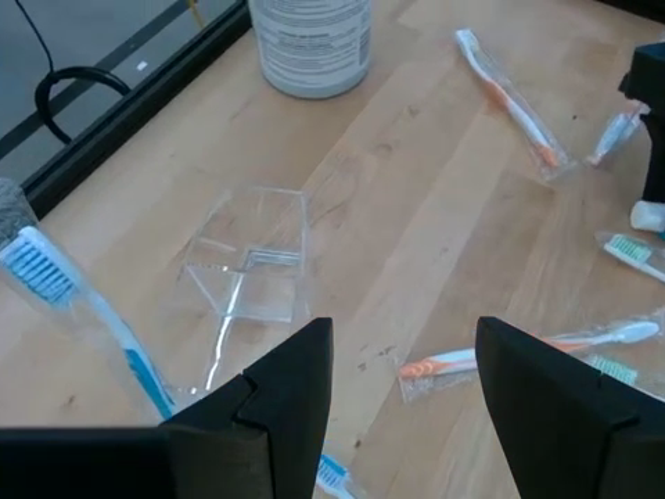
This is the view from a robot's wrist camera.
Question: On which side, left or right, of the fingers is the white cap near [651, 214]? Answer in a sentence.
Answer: The lateral correction needed for the white cap near [651, 214] is to the right.

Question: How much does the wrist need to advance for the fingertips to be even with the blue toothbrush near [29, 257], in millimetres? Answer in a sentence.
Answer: The along-axis distance from the fingertips to the blue toothbrush near [29, 257] works out to 57 mm.

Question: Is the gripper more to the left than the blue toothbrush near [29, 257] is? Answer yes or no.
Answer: No

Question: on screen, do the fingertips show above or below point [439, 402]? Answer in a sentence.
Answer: The fingertips appear above point [439, 402] in the picture.

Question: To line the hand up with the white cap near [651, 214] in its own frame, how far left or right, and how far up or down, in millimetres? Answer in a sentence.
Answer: Aligning the claw with the white cap near [651, 214] in the gripper's frame takes 216 mm right and 34 mm down.

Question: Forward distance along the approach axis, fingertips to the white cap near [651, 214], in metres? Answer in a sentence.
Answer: Moving straight along its axis, the tool tip reaches the level of the white cap near [651, 214] after 0.242 m.

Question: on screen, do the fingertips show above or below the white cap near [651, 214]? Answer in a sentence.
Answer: The fingertips appear below the white cap near [651, 214] in the picture.

